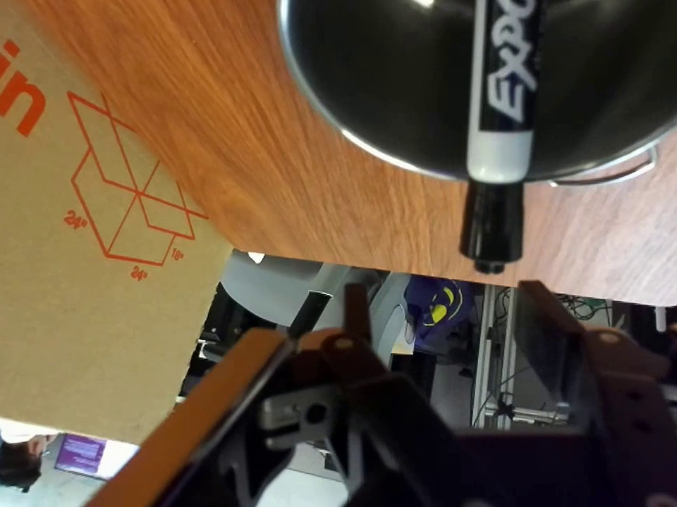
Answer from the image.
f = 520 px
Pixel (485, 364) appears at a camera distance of 84 inches.
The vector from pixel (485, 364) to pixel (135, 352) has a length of 77 inches.
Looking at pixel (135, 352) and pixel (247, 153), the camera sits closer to pixel (247, 153).
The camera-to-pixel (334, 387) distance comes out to 4 inches.
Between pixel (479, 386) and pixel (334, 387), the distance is 83 inches.
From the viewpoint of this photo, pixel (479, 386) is 82 inches away.
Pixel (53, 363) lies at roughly 12 inches from the camera.
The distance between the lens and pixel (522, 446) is 4 inches.
